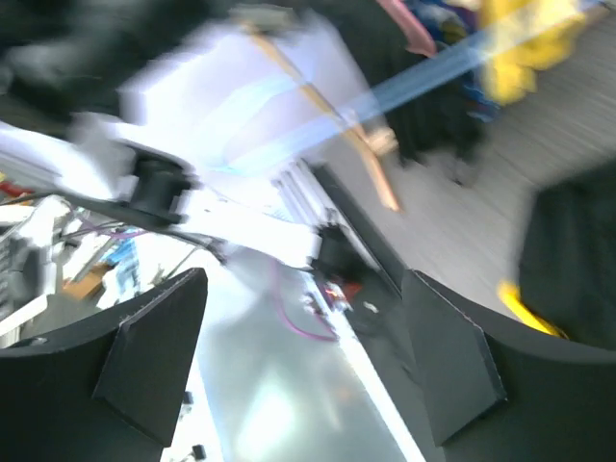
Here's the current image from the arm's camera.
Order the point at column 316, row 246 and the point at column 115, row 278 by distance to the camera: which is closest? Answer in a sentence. The point at column 316, row 246 is nearer the lens.
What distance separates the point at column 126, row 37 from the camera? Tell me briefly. Close to 167 mm.
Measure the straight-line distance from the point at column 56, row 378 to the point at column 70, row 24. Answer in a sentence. It comes to 170 mm.
